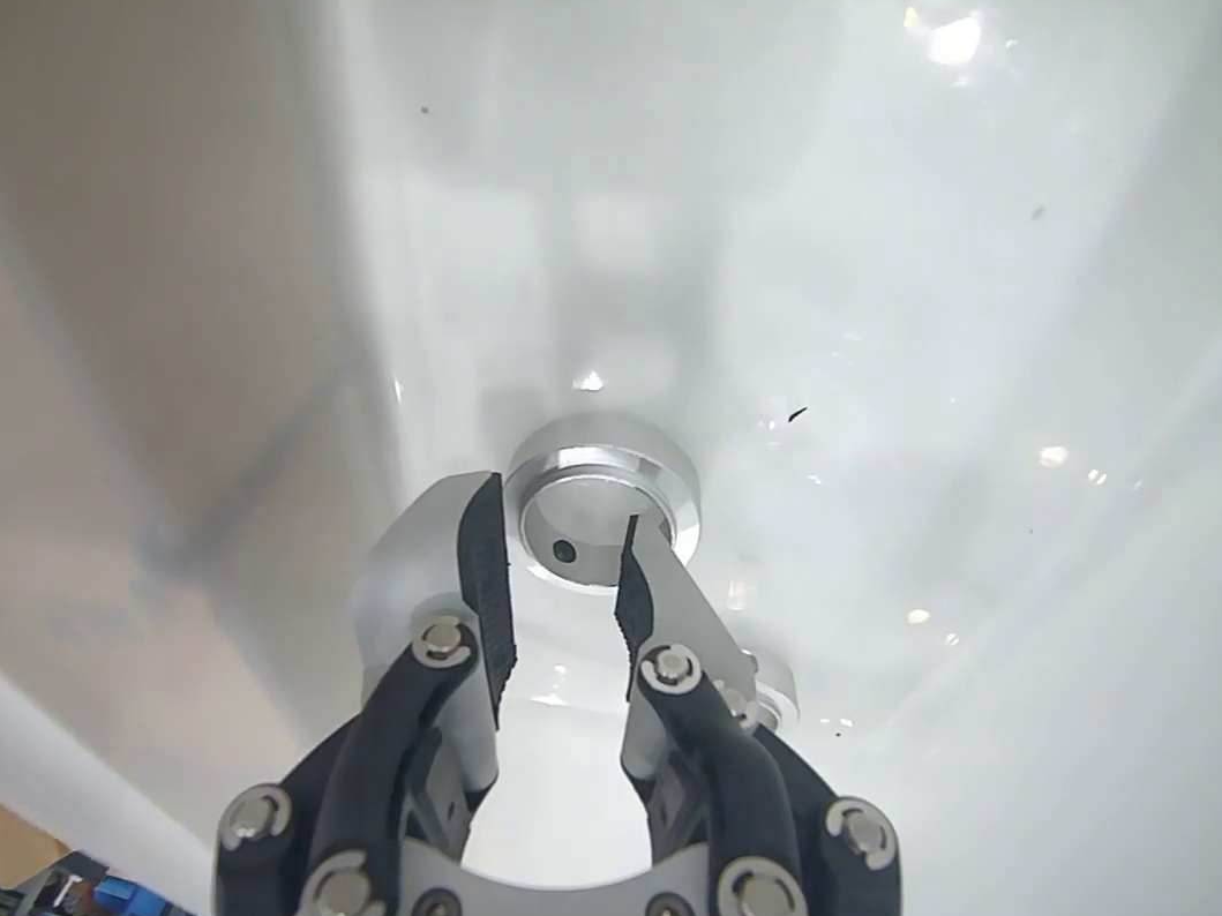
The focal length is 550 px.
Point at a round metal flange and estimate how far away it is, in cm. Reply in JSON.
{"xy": [589, 472], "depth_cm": 12.6}
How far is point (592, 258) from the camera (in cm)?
10.4
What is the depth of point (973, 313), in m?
0.101
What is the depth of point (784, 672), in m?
0.179
